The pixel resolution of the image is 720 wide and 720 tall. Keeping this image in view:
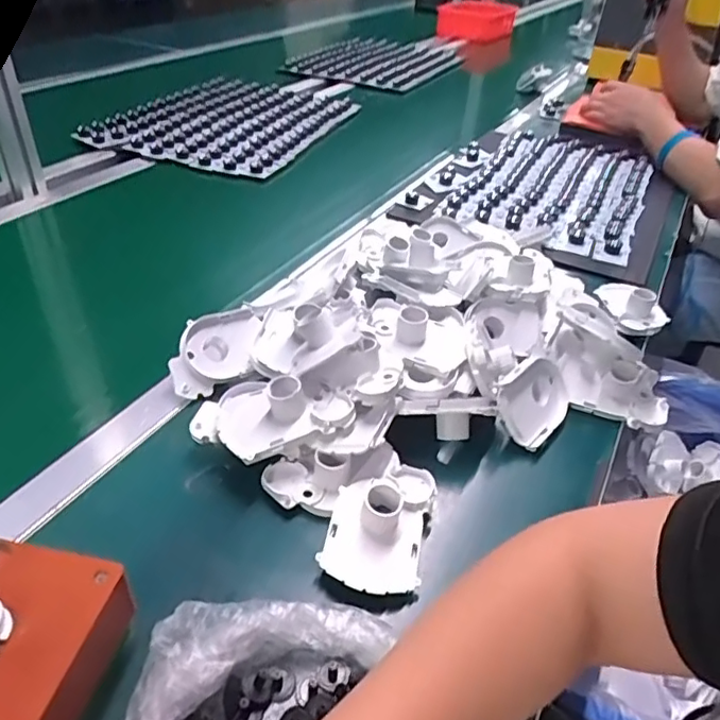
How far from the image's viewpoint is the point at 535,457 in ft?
1.686

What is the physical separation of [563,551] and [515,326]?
358 millimetres

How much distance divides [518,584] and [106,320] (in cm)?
89.0

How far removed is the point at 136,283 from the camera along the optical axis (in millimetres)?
1002

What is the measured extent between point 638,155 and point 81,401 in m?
1.060

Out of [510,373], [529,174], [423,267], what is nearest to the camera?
[510,373]

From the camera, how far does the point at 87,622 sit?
1.013ft

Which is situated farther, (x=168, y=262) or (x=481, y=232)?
(x=168, y=262)

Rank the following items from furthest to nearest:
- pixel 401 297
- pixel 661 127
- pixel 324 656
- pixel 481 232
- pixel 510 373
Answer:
1. pixel 661 127
2. pixel 481 232
3. pixel 401 297
4. pixel 510 373
5. pixel 324 656

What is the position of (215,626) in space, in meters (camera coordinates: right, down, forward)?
(-0.086, 0.157, 0.355)

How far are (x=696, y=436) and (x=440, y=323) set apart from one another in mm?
492

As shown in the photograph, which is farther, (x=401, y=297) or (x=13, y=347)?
(x=13, y=347)

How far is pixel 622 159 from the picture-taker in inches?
40.12

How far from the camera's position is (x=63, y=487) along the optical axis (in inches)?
20.14

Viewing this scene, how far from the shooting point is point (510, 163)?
99.6 centimetres

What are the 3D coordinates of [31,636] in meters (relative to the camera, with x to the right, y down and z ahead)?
(-0.164, 0.138, 0.299)

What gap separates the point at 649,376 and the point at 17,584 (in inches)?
20.05

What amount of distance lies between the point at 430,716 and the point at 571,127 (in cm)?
107.3

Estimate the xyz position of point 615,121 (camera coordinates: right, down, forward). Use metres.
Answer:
(0.470, -0.438, 1.102)

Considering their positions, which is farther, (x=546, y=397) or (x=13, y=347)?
(x=13, y=347)

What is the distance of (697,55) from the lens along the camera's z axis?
3.448 ft

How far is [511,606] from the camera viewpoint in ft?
0.959

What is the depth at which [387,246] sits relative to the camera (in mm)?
662
